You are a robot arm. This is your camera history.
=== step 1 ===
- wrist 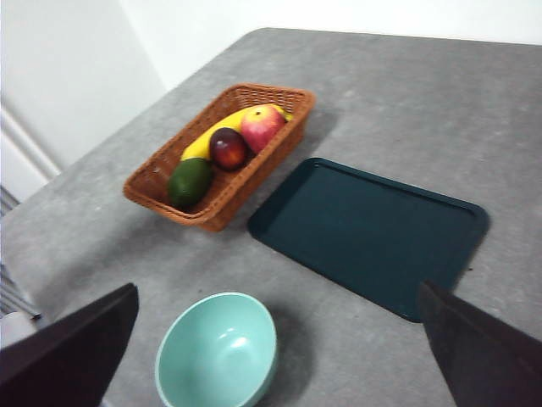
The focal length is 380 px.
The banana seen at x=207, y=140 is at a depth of 23.9 inches.
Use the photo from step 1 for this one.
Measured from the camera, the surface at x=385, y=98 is 25.1 inches away.
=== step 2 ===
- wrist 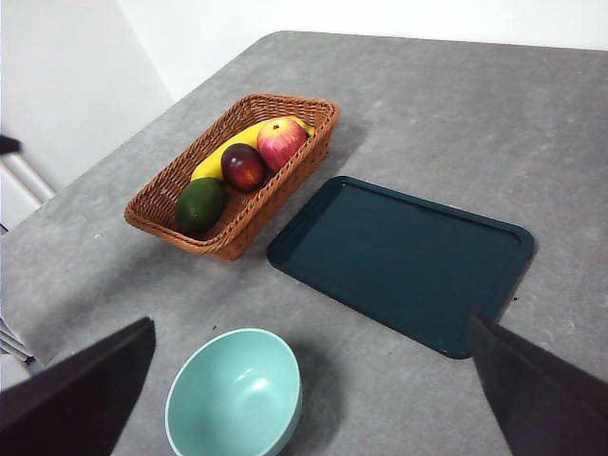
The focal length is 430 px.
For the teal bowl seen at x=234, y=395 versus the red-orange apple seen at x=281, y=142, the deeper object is the red-orange apple.
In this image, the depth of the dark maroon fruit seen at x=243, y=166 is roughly 22.2 inches.
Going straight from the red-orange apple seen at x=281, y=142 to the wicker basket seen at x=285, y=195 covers 2.7 inches.
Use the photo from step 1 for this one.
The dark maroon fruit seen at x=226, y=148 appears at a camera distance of 22.3 inches.
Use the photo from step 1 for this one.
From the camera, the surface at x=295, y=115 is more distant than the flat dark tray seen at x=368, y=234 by 4.2 inches.
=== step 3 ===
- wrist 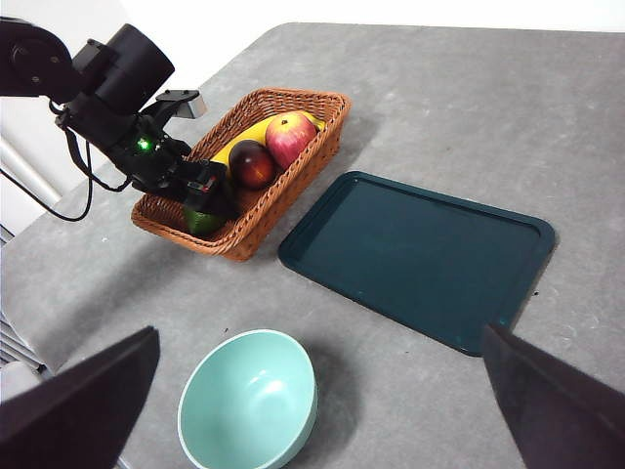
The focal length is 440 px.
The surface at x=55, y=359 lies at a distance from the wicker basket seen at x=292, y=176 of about 13.8 inches.
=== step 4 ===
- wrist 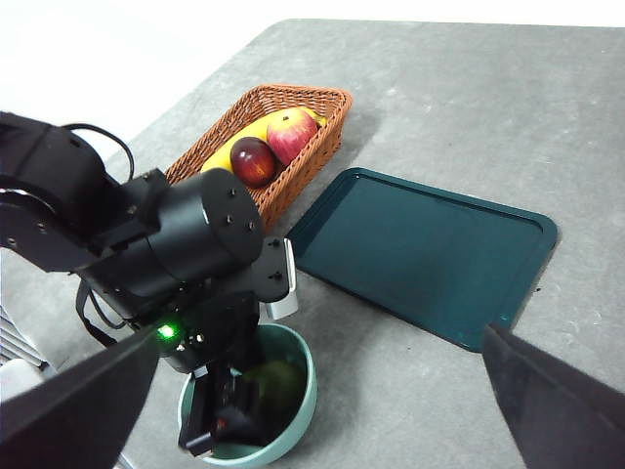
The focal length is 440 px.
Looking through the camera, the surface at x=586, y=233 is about 16.5 inches away.
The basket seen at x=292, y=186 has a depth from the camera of 21.5 inches.
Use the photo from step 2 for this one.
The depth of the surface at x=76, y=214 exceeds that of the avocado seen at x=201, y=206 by 6.4 inches.
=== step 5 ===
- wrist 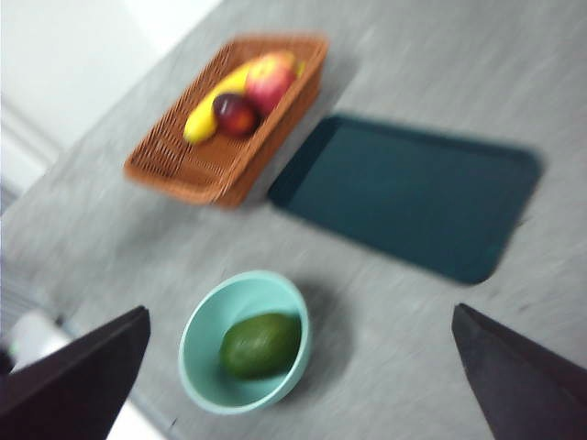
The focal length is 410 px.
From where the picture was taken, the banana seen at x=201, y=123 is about 22.3 inches away.
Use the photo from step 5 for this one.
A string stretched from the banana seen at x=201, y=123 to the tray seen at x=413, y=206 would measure 12.3 inches.
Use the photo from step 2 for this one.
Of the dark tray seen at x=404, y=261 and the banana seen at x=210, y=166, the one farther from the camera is the banana.
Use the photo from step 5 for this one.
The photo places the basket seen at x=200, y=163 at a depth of 22.7 inches.
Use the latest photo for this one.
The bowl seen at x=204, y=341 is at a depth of 15.0 inches.
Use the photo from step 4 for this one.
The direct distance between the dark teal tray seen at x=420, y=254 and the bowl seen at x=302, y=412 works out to 8.2 inches.
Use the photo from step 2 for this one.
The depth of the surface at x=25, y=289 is 24.0 inches.
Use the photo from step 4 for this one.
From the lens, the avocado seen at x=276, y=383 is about 13.7 inches away.
